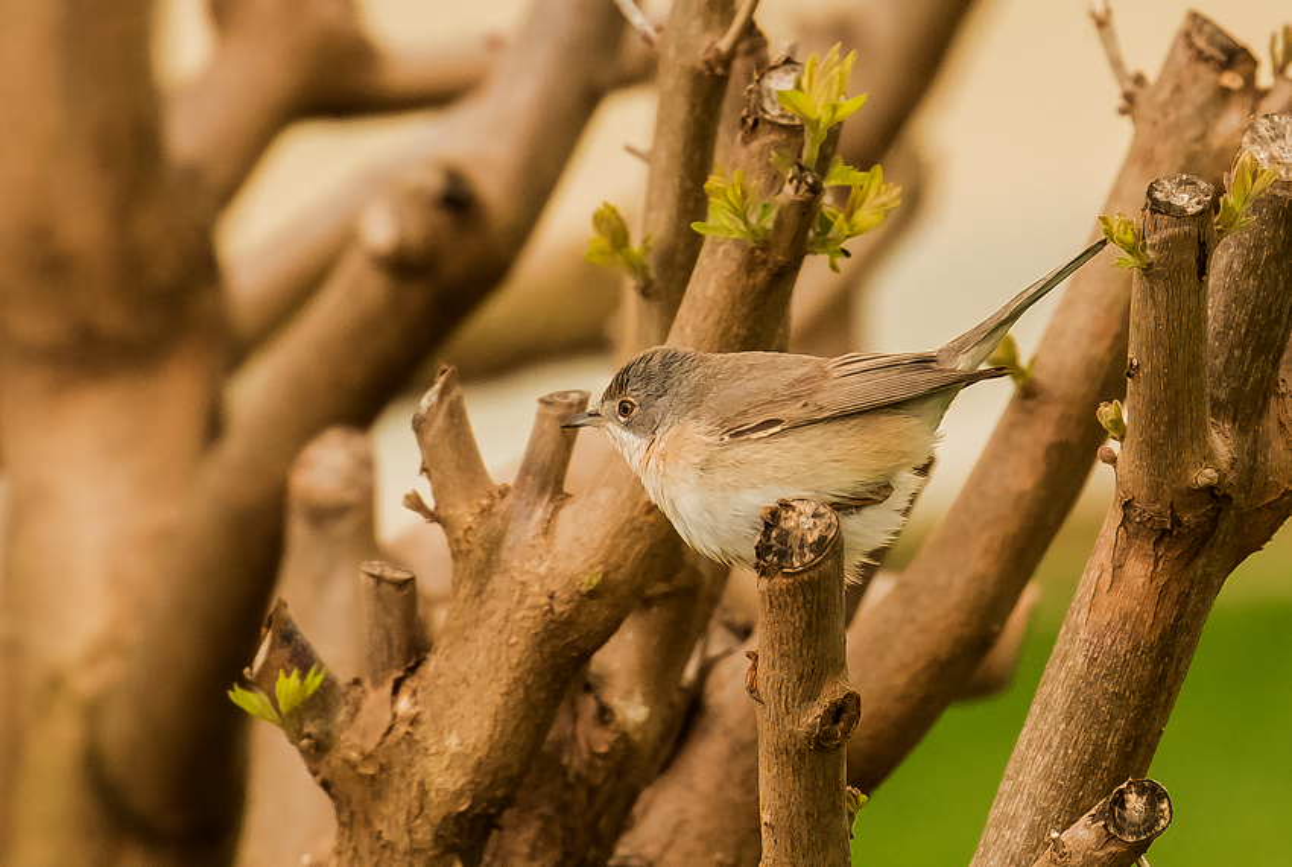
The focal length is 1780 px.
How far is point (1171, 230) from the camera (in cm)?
31.6
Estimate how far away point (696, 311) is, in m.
0.40
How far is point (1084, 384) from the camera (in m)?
0.46
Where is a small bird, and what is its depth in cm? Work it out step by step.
Position in the image: (792, 432)
Endpoints: (564, 423), (1102, 245)
Size in pixels = sqrt((1102 - 564)^2 + (423 - 245)^2) = 567 px
Physical size: about 12.0 cm
Depth = focal length * physical size / size in pixels = 1780 * 12.0 / 567 = 37.7 cm
